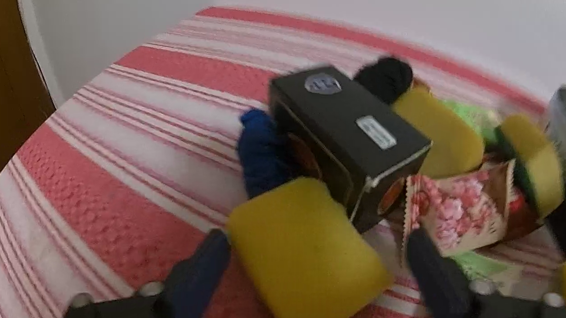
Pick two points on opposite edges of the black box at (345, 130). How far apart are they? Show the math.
Physical size ≈ 5.6 cm
Edges: (303, 170), (379, 100)
Size in pixels = √((379 - 303)² + (170 - 100)²) = 103 px
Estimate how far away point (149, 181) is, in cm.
15.8
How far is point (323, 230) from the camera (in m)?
0.117
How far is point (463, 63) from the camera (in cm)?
35.9
